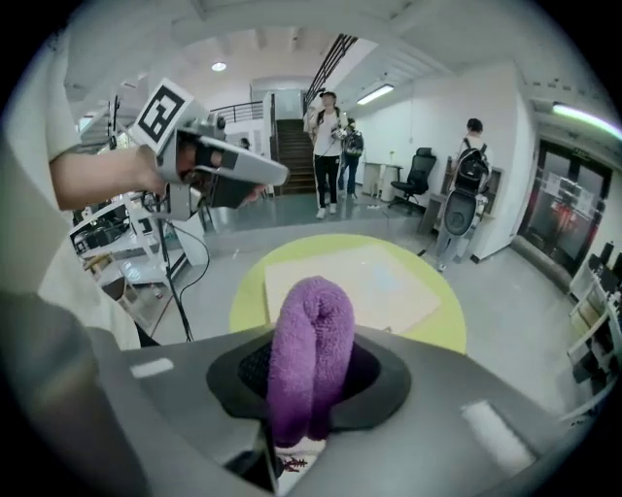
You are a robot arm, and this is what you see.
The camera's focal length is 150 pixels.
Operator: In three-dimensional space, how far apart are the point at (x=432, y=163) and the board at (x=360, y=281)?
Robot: ~2.72m.
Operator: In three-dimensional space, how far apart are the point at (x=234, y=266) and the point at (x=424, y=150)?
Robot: ~3.34m.
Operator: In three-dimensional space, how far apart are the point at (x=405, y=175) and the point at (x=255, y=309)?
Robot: ~3.30m.
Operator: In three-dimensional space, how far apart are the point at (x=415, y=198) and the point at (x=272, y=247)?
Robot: ~2.46m.
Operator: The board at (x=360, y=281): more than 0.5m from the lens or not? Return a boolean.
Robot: False
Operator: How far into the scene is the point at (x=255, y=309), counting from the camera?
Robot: ~0.31m.
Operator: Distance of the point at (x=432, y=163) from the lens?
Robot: ~1.71m.
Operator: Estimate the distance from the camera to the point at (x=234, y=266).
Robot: ~1.57m.
